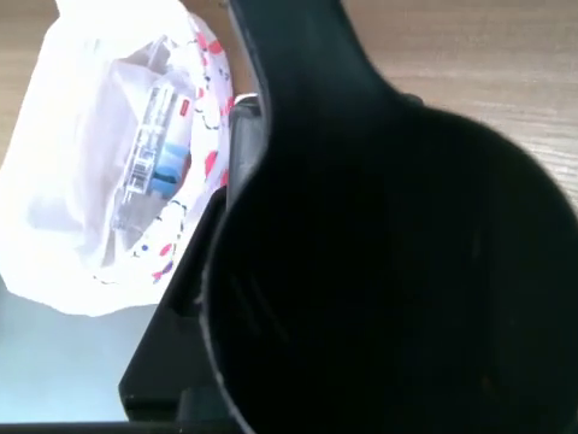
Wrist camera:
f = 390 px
Q: Under 6 in from the camera, point (562,141)?
A: No.
Q: Guess how far point (172,153) is from the lens.
A: 14.9 in.
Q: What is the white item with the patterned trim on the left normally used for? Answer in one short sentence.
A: It is normally used for holding and carrying things.
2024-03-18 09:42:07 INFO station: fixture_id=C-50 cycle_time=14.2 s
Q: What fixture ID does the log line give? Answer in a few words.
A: Fixture ID C-50
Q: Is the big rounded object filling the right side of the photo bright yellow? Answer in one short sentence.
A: No, it is black.
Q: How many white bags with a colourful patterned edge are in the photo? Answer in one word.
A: One
Q: Find the depth of the bag near (64,229).
A: 16.7 in.
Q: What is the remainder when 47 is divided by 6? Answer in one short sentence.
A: The remainder is 5.
